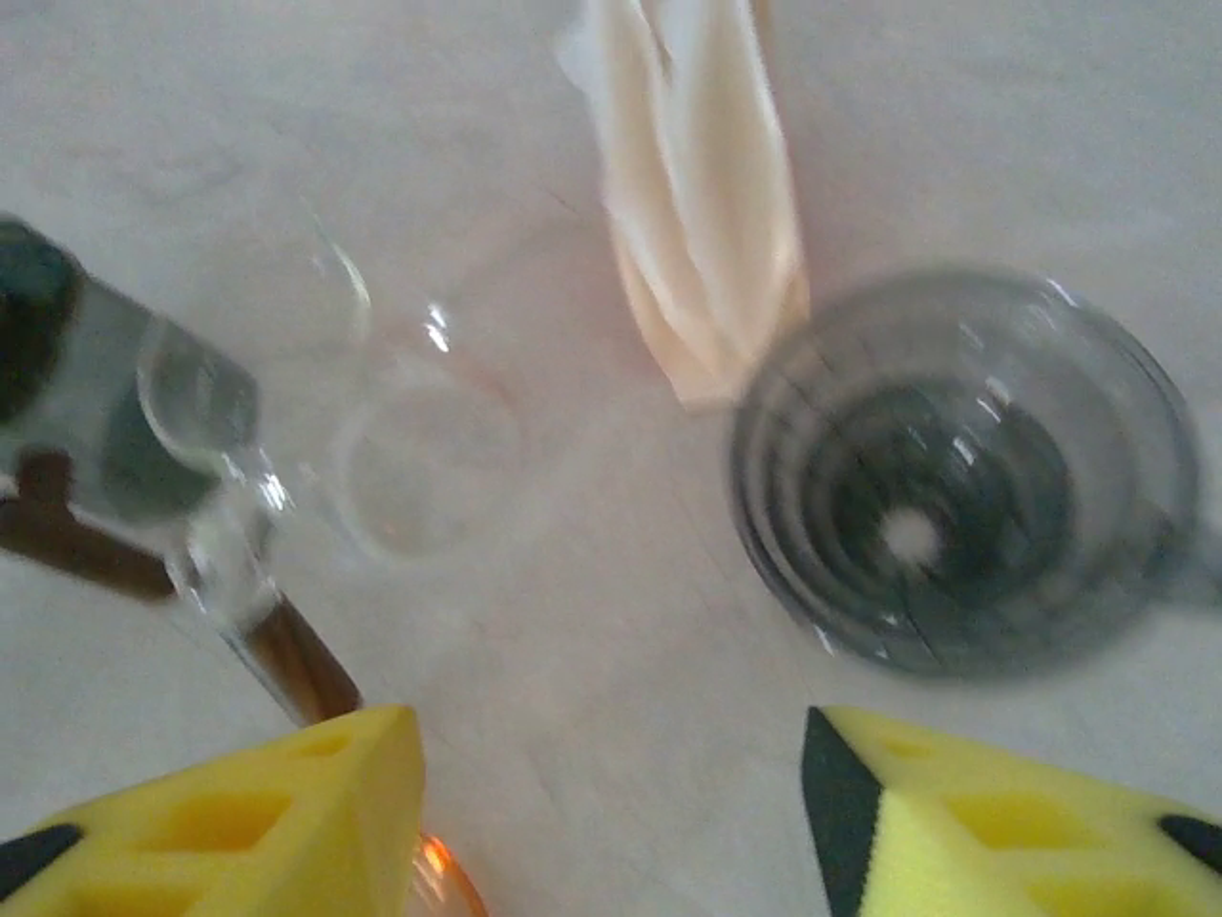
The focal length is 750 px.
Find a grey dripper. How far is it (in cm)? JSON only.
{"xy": [965, 497], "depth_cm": 23.6}
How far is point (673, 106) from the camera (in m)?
0.224
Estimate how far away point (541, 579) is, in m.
0.285
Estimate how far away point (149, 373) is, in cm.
30.0
